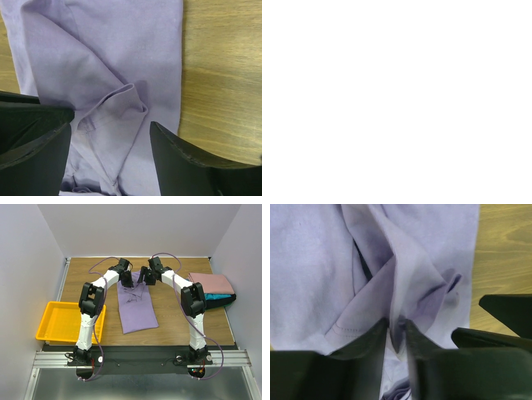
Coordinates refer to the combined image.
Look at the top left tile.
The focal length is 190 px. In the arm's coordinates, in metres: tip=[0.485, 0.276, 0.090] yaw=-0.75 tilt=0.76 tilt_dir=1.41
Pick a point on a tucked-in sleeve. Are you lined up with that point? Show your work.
Tucked-in sleeve: at (115, 113)
Going straight down, the gripper lands at: (124, 116)
Error right in the picture: about -0.008 m
Error up in the picture: about 0.003 m
Picture right, in the arm's axes = (cos(yaw), sin(yaw)) = (cos(-0.75), sin(-0.75)) = (0.732, -0.682)
Picture up, in the arm's axes = (-sin(yaw), cos(yaw)) = (0.682, 0.732)
Move = error right * picture right + error up * picture up = -0.008 * (0.732, -0.682) + 0.003 * (0.682, 0.732) = (-0.004, 0.008) m
Target = tip + move = (0.485, 0.276) + (-0.004, 0.008) = (0.481, 0.284) m
Distance to move = sqrt((-0.004)^2 + 0.008^2) = 0.009 m
Lined up (within 0.02 m)? 0.009 < 0.02, so yes
